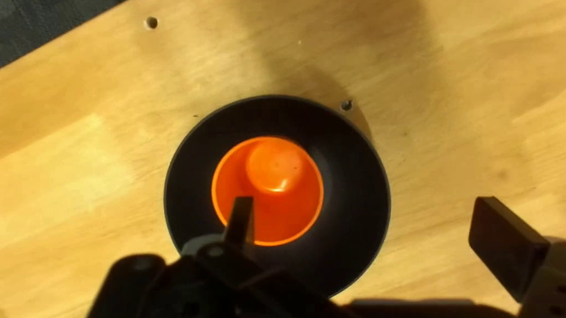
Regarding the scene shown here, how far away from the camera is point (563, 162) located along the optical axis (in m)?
0.348

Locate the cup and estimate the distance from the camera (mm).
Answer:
[282,188], 358 mm

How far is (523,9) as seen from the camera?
0.319 metres

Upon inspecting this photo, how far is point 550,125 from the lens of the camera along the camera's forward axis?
341 mm

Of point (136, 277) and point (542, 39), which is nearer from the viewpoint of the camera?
point (136, 277)

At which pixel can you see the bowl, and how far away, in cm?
(355, 188), 33.7 cm

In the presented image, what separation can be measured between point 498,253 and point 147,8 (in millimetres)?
314

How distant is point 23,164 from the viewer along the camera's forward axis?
38.0 centimetres

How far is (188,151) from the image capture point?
308 mm

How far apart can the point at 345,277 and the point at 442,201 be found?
117 mm

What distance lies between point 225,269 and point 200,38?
27.3 centimetres

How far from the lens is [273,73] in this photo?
34.4cm

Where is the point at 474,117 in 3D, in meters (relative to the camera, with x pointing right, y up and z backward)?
(0.162, 0.035, -0.343)

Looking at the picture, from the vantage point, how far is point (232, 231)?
0.421 ft

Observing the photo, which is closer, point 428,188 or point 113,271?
point 113,271

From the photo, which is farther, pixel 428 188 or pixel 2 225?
pixel 2 225

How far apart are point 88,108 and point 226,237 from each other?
0.952 feet

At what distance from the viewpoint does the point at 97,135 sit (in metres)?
0.368

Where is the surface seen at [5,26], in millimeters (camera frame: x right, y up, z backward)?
(-718, 344, -1074)
